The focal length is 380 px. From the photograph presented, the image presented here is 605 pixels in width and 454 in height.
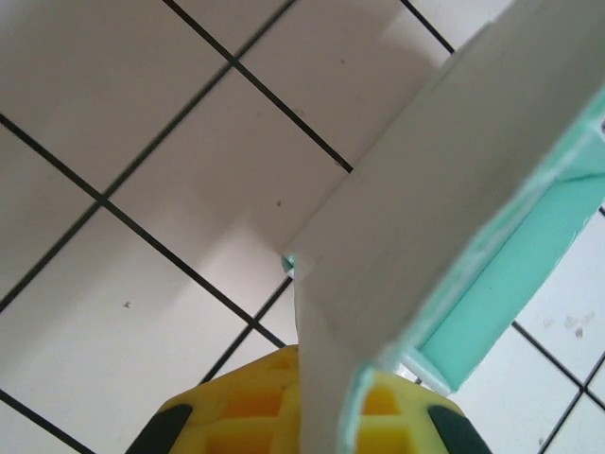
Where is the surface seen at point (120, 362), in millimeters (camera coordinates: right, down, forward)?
(-91, 68, 188)

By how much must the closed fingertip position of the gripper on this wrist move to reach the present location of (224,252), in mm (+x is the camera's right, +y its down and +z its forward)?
(-42, -22, 105)

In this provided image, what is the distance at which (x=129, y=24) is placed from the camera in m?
0.190

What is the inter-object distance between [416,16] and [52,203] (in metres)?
0.227

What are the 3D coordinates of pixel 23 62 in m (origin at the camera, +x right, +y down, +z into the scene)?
(-0.135, -0.081, 0.180)

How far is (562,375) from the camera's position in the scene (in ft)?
0.793

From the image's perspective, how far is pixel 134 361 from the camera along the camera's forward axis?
18.9cm

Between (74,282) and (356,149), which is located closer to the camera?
(74,282)

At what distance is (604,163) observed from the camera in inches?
8.03

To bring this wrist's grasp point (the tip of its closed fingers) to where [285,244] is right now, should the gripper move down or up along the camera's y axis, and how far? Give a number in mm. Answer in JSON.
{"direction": "up", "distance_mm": 26}

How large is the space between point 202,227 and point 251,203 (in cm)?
2.9

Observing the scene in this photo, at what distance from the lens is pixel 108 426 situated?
18.6 centimetres

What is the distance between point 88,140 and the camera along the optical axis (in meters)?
0.185

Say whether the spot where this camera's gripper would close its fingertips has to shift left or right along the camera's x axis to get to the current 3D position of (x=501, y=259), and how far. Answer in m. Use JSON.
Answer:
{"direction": "right", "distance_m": 0.116}

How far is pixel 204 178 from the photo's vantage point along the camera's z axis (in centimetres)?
19.7

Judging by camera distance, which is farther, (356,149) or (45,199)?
(356,149)

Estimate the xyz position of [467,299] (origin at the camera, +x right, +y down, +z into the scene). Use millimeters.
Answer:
(96, 40, 215)

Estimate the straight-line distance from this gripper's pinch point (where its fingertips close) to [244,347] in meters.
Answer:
0.115

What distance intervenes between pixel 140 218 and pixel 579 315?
279mm

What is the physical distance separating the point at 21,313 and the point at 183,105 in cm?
13.0

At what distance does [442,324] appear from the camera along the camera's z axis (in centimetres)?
21.2

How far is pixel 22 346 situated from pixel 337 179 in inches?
7.10

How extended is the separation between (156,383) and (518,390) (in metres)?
0.218

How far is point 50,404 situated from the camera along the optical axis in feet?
0.594
